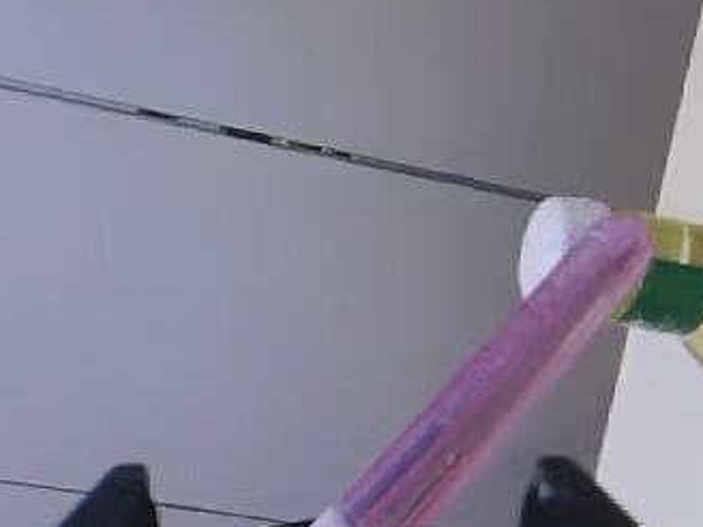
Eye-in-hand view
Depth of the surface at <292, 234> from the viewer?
Estimated at 1076 millimeters.
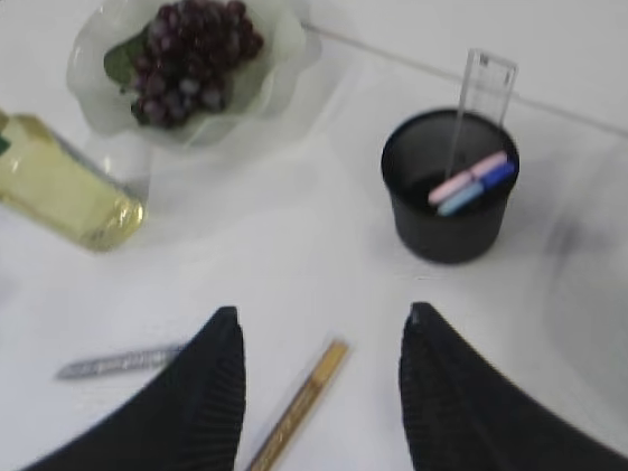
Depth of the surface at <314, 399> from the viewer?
Estimated at 394 millimeters.
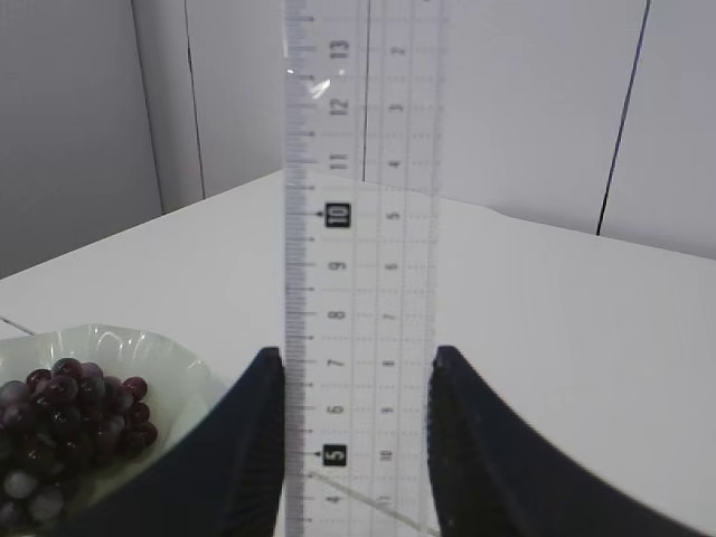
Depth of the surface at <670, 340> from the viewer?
Estimated at 544 millimeters.
